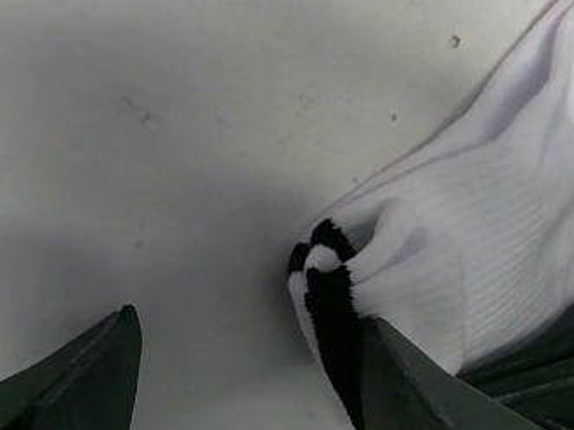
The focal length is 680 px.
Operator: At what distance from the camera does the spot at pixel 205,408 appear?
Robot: That's 169 millimeters.
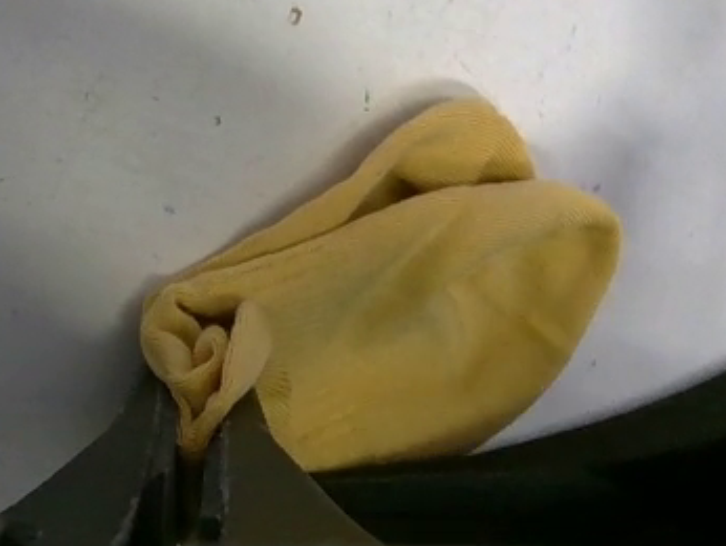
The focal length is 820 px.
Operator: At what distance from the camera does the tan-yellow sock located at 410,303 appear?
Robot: That's 168 millimeters.
